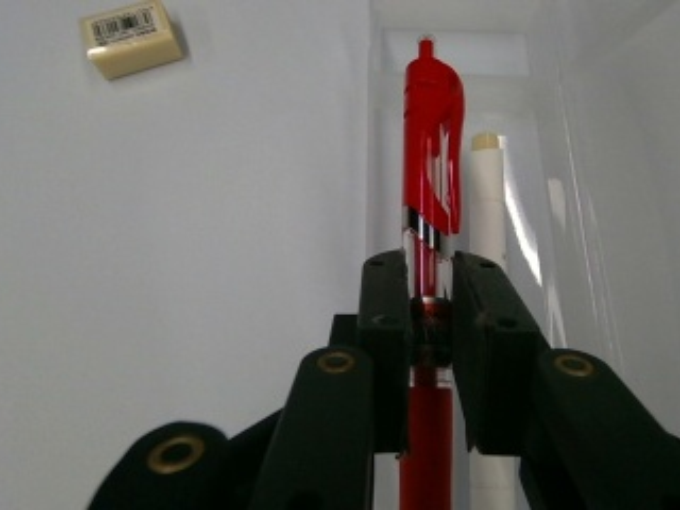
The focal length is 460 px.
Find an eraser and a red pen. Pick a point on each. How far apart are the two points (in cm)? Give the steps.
Eraser: pixel (128, 35), depth ~ 17.8 cm
Red pen: pixel (434, 90), depth ~ 10.5 cm
Difference across the image ~ 12.1 cm
Depth difference = 17.8 - 10.5 = 7.3 cm
Distance = sqrt(difference across the image**2 + depth difference**2) = sqrt(12.1**2 + 7.3**2) = 14.1 cm
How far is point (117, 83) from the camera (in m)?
0.187
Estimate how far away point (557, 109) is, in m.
0.189
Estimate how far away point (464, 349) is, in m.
0.083
